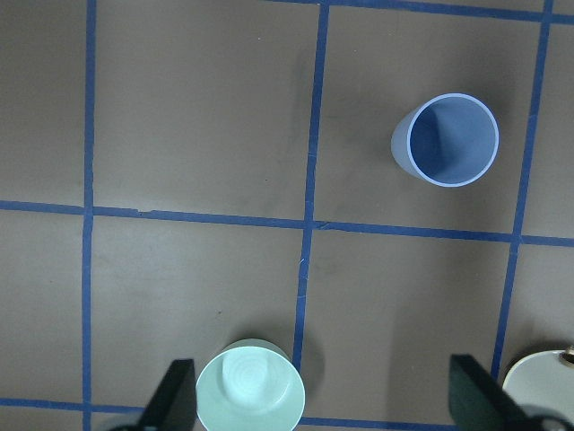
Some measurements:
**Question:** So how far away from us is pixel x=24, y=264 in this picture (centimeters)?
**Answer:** about 47.1 cm

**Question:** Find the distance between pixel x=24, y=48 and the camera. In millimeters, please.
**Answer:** about 437 mm

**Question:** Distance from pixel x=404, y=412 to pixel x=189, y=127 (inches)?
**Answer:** about 16.4 in

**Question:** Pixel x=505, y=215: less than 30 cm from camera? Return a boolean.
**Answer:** false

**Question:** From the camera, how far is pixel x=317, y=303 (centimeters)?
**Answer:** about 48.0 cm

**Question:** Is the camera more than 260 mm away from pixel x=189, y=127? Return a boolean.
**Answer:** true

